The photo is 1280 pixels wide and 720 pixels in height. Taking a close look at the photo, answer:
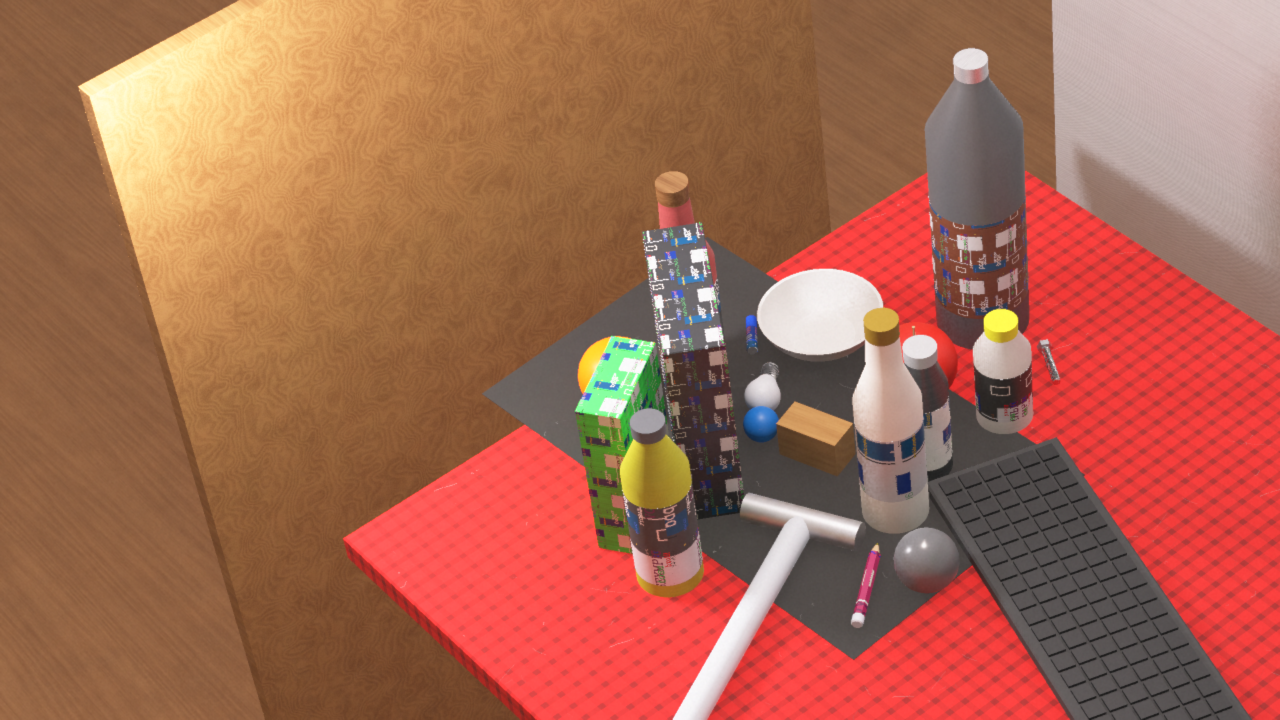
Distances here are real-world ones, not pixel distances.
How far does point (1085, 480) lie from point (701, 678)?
15.82 inches

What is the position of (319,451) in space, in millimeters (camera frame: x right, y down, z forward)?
(-325, 93, 3183)

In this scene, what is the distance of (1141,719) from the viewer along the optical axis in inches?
101.57

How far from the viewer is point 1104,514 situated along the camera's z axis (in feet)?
9.03

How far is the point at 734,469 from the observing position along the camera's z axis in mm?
2783

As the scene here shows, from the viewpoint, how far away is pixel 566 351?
300.2 centimetres

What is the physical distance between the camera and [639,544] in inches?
107.23

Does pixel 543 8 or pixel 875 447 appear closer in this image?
pixel 875 447

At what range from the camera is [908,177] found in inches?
174.28

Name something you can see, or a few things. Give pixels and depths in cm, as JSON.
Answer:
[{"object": "bottle", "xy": [660, 509], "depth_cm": 268.2}, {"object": "bowl", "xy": [817, 314], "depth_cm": 299.5}]

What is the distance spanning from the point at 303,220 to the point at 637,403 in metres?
0.46

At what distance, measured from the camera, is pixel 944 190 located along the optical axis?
282.3 cm

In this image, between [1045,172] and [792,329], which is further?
[1045,172]

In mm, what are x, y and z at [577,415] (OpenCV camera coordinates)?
(-54, 48, 2694)

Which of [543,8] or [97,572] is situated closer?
[543,8]

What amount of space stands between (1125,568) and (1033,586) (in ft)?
0.27

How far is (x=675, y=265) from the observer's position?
276.1cm

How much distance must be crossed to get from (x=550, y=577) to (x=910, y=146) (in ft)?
5.96
